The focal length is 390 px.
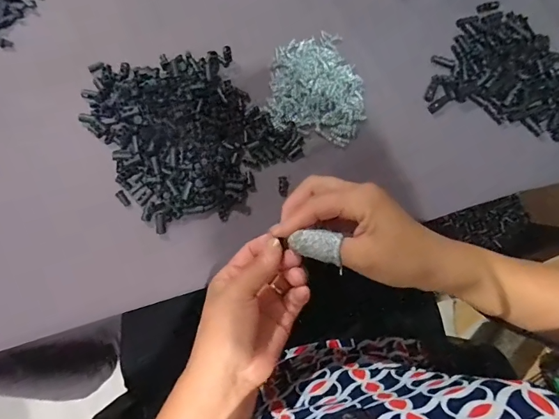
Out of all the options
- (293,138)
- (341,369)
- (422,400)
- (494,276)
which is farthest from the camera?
(293,138)

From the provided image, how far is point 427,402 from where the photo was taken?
26.3cm

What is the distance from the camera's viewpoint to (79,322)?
1.624ft

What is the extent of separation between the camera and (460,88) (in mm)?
448

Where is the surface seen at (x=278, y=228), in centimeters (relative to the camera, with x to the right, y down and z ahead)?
(-0.1, 1.5, 31.8)

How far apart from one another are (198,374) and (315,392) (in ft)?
0.358

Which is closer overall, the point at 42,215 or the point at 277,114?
the point at 277,114

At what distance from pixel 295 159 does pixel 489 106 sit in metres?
0.229

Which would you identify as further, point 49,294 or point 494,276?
point 49,294

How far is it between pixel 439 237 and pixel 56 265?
0.444 meters

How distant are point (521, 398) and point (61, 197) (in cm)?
52.1

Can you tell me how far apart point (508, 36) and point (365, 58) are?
0.163 meters

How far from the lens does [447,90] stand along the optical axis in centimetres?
44.7

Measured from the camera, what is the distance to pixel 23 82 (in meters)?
0.447

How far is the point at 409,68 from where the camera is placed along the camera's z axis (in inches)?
17.76

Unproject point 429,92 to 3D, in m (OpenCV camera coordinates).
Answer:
(0.168, -0.131, 0.443)

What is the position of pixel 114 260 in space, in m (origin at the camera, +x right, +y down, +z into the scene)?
(-0.224, 0.069, 0.536)

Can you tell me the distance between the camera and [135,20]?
0.470 m

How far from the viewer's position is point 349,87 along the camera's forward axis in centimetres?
43.4

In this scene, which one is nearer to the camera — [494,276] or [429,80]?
[494,276]

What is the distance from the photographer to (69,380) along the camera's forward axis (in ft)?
1.844

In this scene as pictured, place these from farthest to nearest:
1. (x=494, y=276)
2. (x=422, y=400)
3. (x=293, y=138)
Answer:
(x=293, y=138) > (x=494, y=276) > (x=422, y=400)

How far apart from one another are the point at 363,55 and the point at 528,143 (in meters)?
0.211
